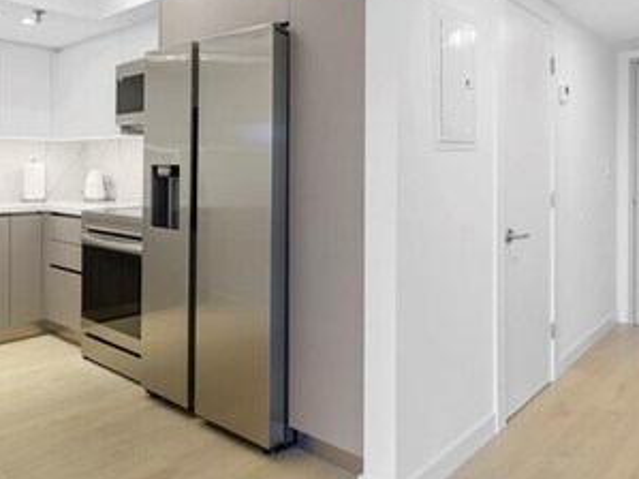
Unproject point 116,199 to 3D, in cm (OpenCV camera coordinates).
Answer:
(-171, -34, 473)

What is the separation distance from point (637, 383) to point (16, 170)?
4818 millimetres

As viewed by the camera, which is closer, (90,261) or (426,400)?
(426,400)

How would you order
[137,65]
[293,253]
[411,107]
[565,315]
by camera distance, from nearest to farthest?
[411,107], [293,253], [137,65], [565,315]

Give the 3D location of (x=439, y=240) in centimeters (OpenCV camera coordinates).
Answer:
(49, -1, 253)

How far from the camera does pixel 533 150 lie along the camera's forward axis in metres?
3.42

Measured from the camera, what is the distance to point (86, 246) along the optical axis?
3735mm

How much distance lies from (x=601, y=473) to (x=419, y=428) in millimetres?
871

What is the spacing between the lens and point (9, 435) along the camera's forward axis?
2783 millimetres

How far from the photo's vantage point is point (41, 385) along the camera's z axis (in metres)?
3.40

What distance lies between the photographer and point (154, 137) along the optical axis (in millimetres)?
3048

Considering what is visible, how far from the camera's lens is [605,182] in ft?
15.8

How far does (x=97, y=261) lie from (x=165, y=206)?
2.98 ft

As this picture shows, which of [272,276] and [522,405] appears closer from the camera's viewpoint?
[272,276]

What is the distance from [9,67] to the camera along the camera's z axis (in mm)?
4373

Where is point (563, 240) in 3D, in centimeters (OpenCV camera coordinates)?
(154, -2, 392)

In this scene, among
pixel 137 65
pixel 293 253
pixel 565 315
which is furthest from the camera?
pixel 565 315

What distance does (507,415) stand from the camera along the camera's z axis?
322cm

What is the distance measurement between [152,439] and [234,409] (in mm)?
421

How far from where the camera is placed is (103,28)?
405 cm

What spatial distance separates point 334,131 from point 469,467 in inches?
62.8

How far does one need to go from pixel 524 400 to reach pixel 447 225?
4.55ft
